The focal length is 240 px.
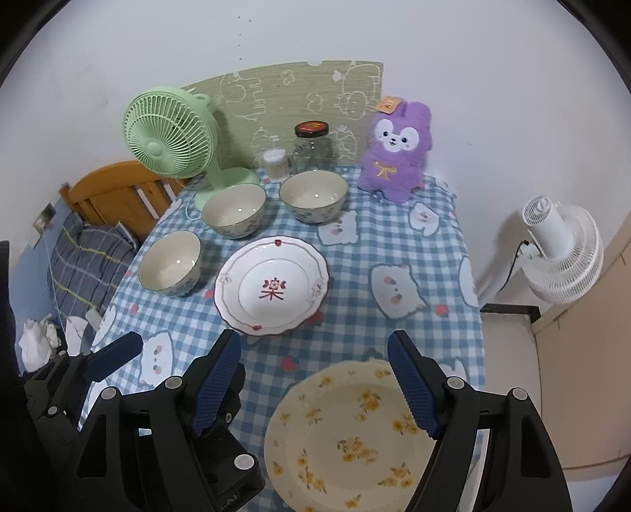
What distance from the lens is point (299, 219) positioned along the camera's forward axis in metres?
0.43

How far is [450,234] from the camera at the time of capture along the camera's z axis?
1.332 feet

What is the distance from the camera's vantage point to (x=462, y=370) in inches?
10.82

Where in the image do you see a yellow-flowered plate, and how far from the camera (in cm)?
(347,441), 23.2 cm

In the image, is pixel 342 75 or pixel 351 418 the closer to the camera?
pixel 351 418

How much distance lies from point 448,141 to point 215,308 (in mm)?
609

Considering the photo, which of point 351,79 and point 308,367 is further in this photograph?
point 351,79

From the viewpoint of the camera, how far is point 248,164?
61.2cm

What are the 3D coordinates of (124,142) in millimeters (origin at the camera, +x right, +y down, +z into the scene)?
(-639, -431, 544)

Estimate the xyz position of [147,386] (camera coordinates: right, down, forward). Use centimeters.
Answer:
(-27.2, 19.0, 29.5)

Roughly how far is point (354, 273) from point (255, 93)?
461 mm

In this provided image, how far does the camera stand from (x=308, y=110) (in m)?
0.47

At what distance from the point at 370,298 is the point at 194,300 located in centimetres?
29.5

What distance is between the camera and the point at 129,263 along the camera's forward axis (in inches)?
31.72

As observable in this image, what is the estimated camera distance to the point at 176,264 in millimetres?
398

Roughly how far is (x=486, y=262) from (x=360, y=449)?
82.5 cm

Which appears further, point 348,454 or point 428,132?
point 428,132

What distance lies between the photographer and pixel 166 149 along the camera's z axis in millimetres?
342
